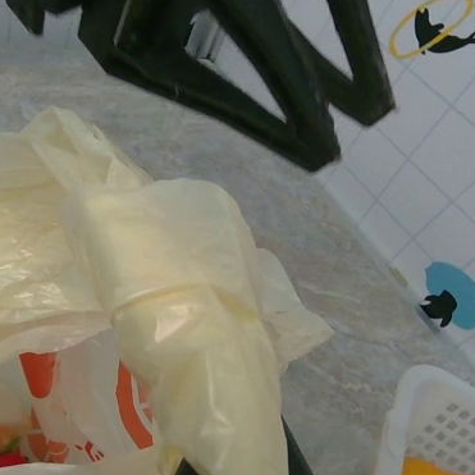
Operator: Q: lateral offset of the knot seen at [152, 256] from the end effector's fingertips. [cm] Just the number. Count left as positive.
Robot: +1.4
